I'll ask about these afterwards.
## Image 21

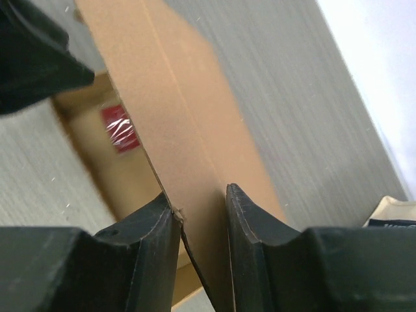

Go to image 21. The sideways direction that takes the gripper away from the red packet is right.
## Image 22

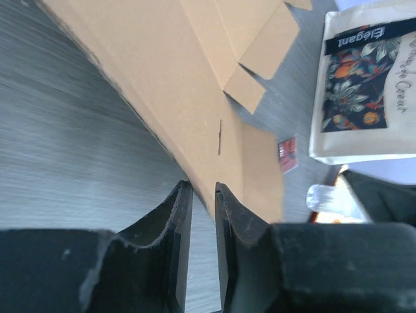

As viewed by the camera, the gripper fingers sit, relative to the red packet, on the left.
